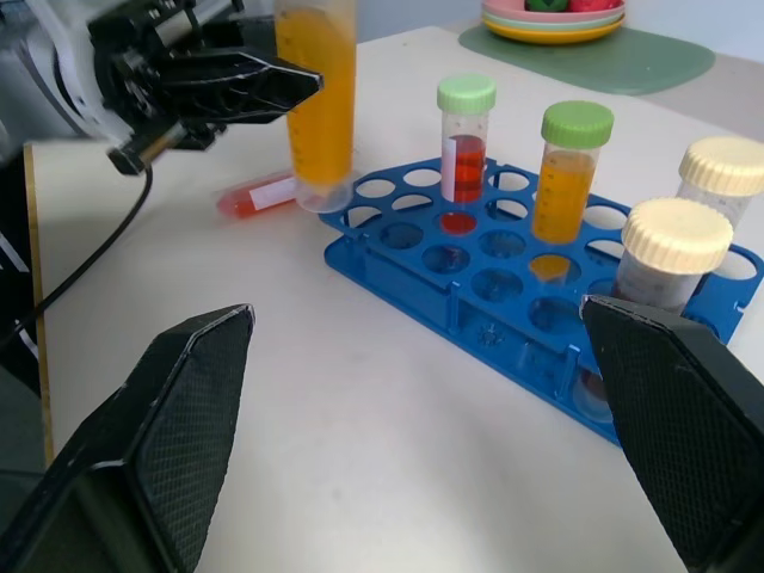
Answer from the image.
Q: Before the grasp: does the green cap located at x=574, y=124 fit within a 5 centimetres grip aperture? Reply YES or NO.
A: YES.
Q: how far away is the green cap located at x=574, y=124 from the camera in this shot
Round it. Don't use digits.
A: Twenty-three centimetres.
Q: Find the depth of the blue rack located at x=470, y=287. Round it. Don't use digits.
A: Twenty-six centimetres.
